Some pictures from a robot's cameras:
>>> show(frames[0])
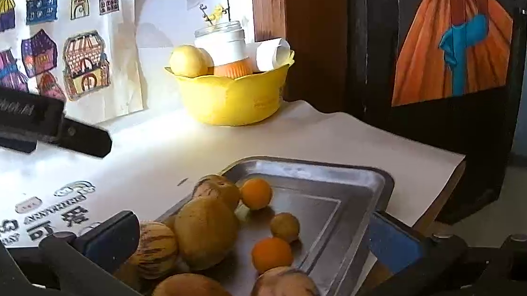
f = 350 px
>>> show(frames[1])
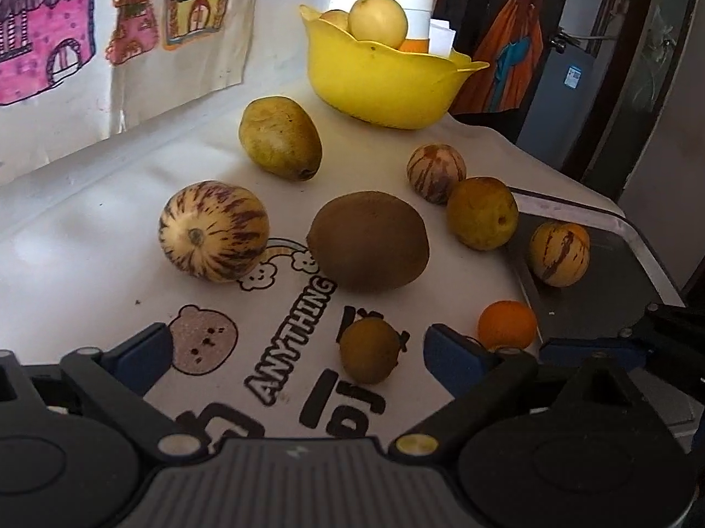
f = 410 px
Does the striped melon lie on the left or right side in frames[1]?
left
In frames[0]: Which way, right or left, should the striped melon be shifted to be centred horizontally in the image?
right
